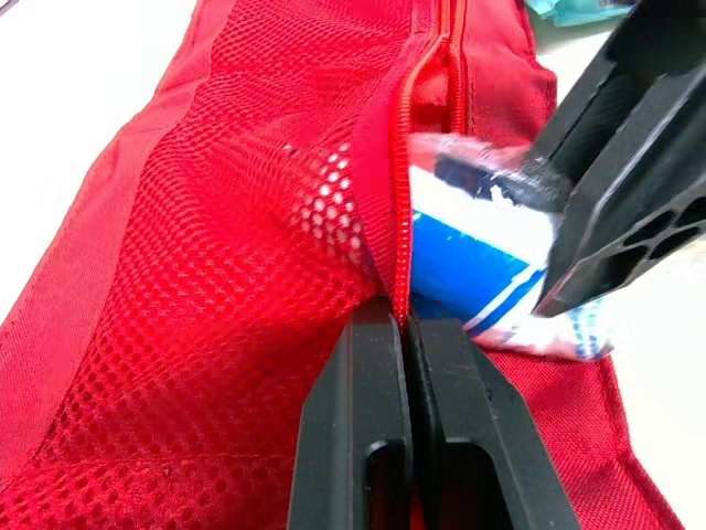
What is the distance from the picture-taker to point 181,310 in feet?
0.361

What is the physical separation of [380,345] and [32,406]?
0.104 meters

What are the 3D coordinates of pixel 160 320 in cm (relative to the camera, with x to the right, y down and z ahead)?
(-4.9, 1.4, 11.1)

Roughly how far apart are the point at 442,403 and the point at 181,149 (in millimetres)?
130

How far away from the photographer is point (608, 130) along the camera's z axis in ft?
0.314

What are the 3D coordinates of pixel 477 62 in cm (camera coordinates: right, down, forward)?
(4.7, -7.7, 16.5)

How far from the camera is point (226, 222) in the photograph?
0.395 ft

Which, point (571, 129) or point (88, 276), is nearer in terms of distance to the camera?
point (571, 129)

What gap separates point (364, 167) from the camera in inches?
3.97

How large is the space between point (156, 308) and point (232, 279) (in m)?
0.022

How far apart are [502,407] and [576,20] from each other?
213mm

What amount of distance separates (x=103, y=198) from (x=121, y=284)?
0.181 ft

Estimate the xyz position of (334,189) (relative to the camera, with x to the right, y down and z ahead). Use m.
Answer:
(-0.005, -0.018, 0.103)

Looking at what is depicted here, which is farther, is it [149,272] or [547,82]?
[547,82]

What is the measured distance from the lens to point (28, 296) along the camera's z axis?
5.89 inches

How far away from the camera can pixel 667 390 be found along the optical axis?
0.337ft

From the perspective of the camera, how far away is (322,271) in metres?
0.105

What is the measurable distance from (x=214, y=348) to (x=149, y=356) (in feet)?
0.056

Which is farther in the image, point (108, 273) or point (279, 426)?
point (108, 273)

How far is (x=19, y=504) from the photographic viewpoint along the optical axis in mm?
91

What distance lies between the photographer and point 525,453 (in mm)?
58
